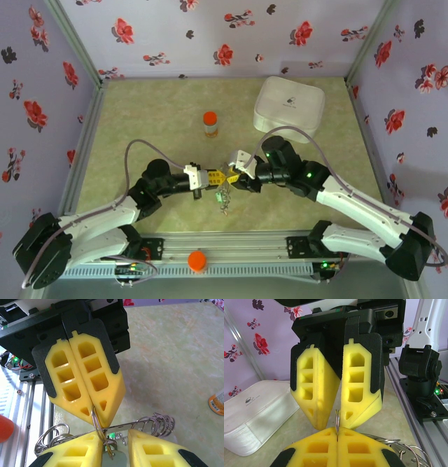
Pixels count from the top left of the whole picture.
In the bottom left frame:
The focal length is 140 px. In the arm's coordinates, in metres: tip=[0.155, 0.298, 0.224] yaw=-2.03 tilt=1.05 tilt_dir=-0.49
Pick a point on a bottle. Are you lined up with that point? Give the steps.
Bottle: at (216, 403)
Spot straight below the gripper: (109, 463)
Gap right in the image ≈ 0.249 m
Gap up in the image ≈ 0.117 m
Image right, in the arm's axes = (cos(yaw), sin(yaw)) = (cos(-2.03), sin(-2.03)) = (-0.443, -0.896)
Image up, in the arm's axes = (-sin(yaw), cos(yaw)) = (0.896, -0.443)
Move = gap right * image right + gap up * image up = 0.249 * (-0.443, -0.896) + 0.117 * (0.896, -0.443) = (-0.005, -0.275) m
Goal = tip + move = (0.155, 0.298) + (-0.005, -0.275) = (0.150, 0.023) m
Length of the move = sqrt((-0.005)^2 + (-0.275)^2) = 0.275 m
Lined up (within 0.02 m)? 0.275 >= 0.02, so no
